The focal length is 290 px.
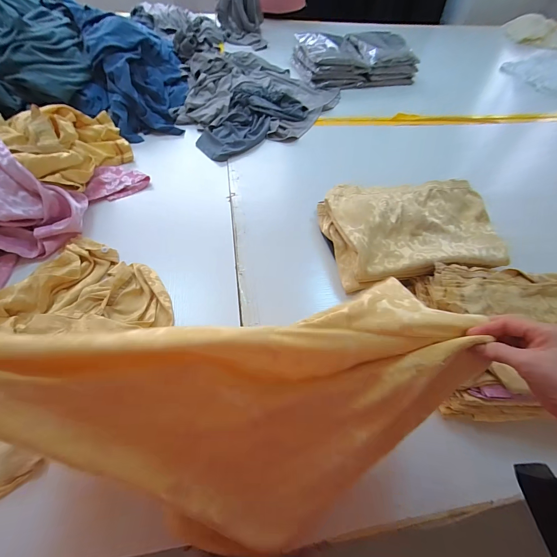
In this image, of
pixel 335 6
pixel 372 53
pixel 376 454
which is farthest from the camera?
pixel 335 6

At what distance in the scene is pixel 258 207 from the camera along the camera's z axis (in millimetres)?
833

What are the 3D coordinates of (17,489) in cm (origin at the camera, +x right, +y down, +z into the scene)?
(-39.9, 32.2, 44.2)

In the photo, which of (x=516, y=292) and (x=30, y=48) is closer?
(x=516, y=292)

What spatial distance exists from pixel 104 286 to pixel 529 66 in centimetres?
217.4

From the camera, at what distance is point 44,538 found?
1.361 ft

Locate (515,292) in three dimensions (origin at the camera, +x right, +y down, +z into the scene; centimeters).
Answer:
(48.4, 2.8, 59.1)

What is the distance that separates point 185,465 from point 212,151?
0.900 metres

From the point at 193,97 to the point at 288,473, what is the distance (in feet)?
3.931

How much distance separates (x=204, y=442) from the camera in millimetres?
350

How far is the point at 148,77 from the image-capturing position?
101.0cm

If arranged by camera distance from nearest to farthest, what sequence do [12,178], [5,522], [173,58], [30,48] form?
[5,522], [12,178], [30,48], [173,58]

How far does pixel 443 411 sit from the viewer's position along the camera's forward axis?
53.7 cm

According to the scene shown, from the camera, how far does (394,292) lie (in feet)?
1.284

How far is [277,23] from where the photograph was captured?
169.8 cm

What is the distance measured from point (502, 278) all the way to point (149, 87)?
1.204 metres

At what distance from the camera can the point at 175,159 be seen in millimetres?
947

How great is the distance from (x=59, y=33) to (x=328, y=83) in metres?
0.989

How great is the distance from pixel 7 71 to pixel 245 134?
2.314 ft

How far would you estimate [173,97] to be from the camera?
3.542 ft

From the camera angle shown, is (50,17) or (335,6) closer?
(50,17)

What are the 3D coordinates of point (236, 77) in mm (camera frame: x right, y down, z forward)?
(-168, -813, 1169)

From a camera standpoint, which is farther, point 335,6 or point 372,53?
point 335,6
